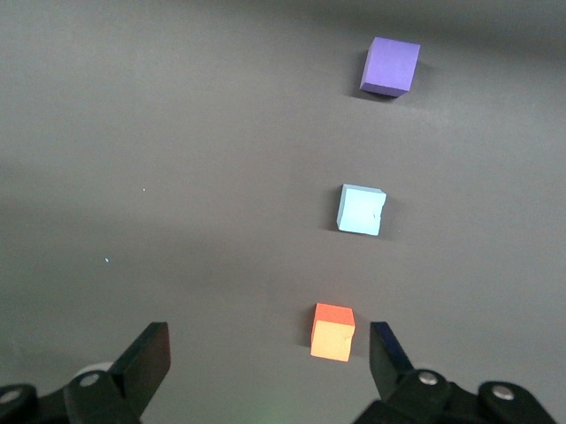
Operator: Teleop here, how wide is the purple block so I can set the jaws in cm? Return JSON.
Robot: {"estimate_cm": 6.3}
